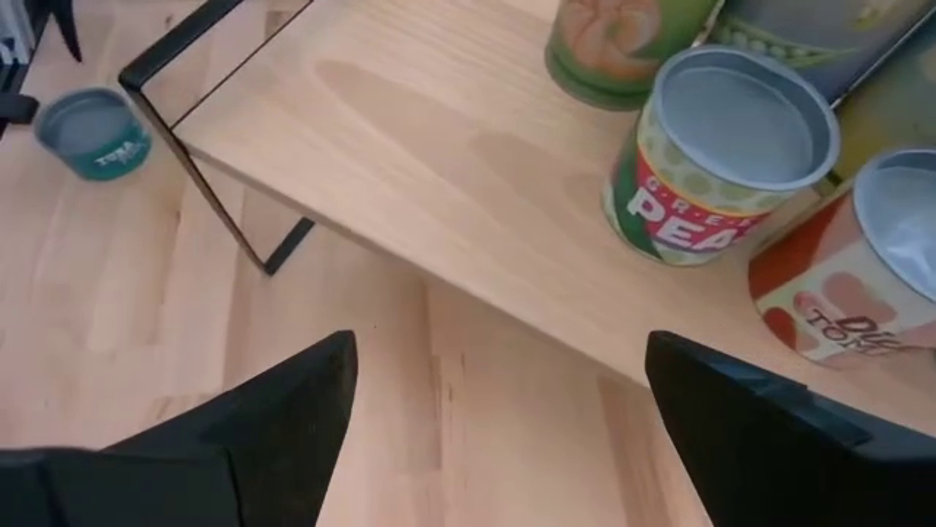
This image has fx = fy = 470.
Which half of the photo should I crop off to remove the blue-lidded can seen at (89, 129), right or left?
Left
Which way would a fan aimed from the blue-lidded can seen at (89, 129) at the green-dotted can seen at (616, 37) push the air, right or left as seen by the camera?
Right
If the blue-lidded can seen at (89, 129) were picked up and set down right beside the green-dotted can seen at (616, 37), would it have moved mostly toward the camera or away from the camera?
Toward the camera
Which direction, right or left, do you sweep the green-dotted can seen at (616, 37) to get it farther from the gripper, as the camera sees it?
Right
